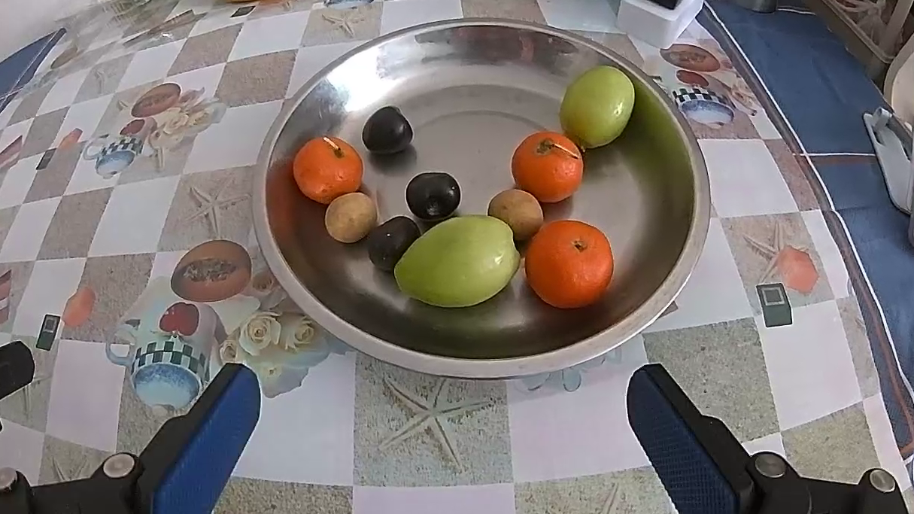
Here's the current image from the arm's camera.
[request] Could the robot's hand less easily wrap fully around the steel bowl at (473,86) than around the green fruit at (465,260)?
[reply] yes
[request] If someone assumed the green fruit at (465,260) was exactly as large as the steel bowl at (473,86), would they overestimate or underestimate the size of the green fruit at (465,260)?
[reply] overestimate
